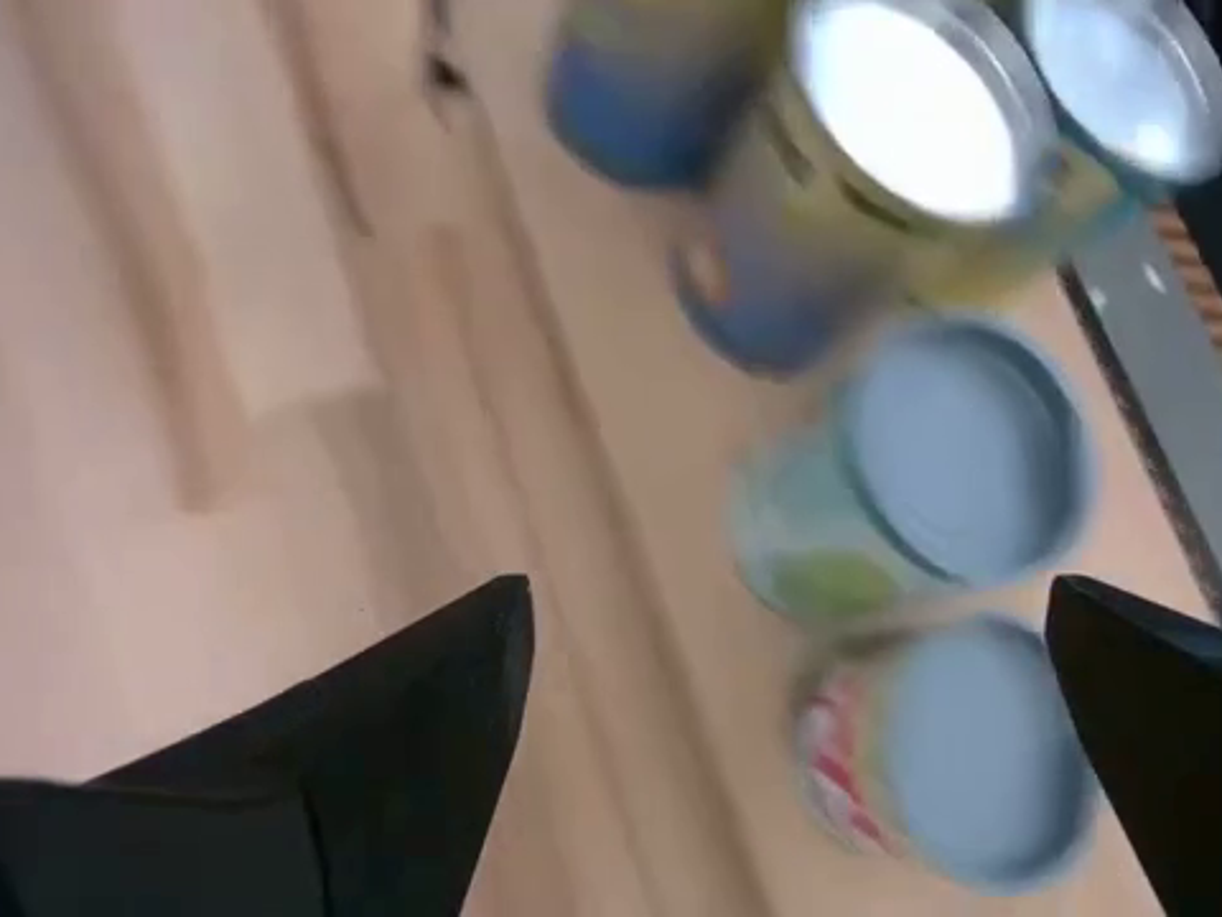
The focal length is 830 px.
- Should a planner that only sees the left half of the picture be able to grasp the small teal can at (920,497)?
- No
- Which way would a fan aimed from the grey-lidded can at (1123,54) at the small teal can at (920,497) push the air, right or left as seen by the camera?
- Left
